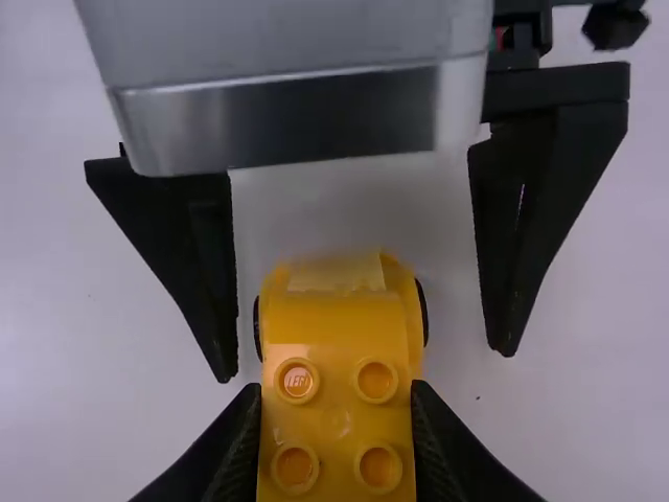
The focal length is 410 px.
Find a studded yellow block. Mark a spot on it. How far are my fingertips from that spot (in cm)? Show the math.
Where the fingertips would meet: pixel (338, 406), depth ≈ 9.5 cm
Studded yellow block: pixel (342, 321), depth ≈ 9.2 cm
Ahead = object depth − fingertip depth = 9.2 − 9.5 = -0.3 cm
Right of the fingertips ≈ 0.1 cm
Down from the fingertips ≈ -2.0 cm
Total distance = √(ahead² + right² + down²) = √((-0.3)² + 0.1² + (-2.0)²) = 2.0 cm
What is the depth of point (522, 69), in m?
0.096
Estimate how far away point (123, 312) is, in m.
0.173
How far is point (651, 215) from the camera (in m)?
0.182
